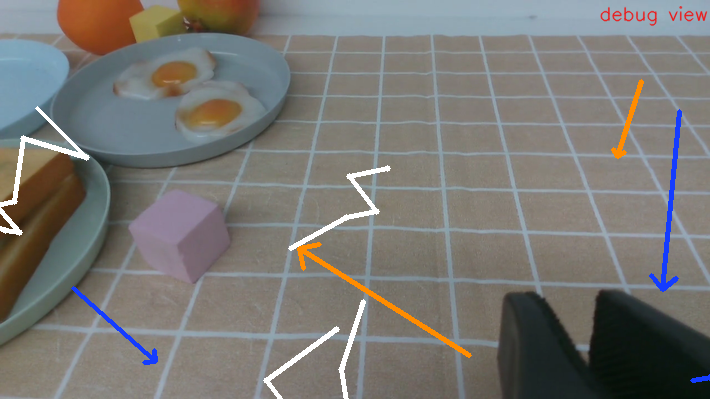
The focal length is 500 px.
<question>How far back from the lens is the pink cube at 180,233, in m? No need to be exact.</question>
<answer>Roughly 0.27 m</answer>
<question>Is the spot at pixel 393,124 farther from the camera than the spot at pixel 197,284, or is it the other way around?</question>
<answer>The spot at pixel 393,124</answer>
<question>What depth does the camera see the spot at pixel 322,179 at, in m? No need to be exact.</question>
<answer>Roughly 0.35 m</answer>
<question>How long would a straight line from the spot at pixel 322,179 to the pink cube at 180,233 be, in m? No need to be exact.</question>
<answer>Roughly 0.11 m</answer>
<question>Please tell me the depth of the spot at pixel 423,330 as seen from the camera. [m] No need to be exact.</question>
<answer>Roughly 0.26 m</answer>
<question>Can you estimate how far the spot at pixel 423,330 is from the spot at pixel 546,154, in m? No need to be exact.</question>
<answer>Roughly 0.18 m</answer>
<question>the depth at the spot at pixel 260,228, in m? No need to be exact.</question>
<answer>Roughly 0.32 m</answer>
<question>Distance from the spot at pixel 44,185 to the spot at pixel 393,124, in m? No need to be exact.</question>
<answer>Roughly 0.24 m</answer>
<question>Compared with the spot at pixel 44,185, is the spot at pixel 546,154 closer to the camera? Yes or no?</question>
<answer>No</answer>
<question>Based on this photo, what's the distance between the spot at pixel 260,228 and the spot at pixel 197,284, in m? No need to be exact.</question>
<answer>Roughly 0.05 m</answer>
